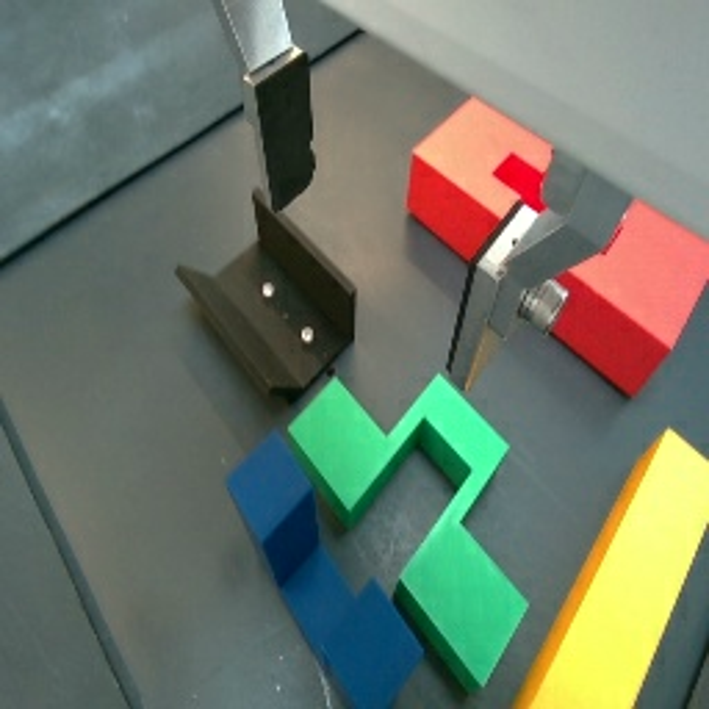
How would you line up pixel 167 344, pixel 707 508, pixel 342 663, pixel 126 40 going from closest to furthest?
1. pixel 342 663
2. pixel 707 508
3. pixel 167 344
4. pixel 126 40

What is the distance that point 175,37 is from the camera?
18.07 inches

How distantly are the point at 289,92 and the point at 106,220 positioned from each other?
1.137 ft

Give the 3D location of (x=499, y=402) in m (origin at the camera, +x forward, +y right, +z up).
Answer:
(0.333, 0.118, -0.028)

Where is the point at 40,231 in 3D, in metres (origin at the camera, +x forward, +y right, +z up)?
(0.402, -0.288, 0.087)

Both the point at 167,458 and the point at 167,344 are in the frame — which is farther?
the point at 167,344

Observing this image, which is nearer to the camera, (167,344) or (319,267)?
(319,267)

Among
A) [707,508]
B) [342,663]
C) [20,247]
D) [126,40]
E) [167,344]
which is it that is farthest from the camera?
[126,40]

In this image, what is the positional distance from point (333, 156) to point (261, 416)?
242 mm

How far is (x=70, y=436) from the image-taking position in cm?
31.9

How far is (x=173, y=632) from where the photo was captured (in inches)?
10.34

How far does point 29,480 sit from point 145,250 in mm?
175

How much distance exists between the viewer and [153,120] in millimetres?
449

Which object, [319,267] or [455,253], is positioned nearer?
[319,267]

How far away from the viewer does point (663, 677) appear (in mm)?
252

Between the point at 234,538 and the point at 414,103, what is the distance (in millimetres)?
411

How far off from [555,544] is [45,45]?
53.8cm

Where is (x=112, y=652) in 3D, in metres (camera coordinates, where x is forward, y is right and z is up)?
(0.258, -0.142, -0.135)

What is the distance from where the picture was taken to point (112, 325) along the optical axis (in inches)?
14.30

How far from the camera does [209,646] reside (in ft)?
0.851

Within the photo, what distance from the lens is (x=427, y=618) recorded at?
0.797 ft

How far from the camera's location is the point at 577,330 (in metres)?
0.339

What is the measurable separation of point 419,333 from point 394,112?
0.788 ft
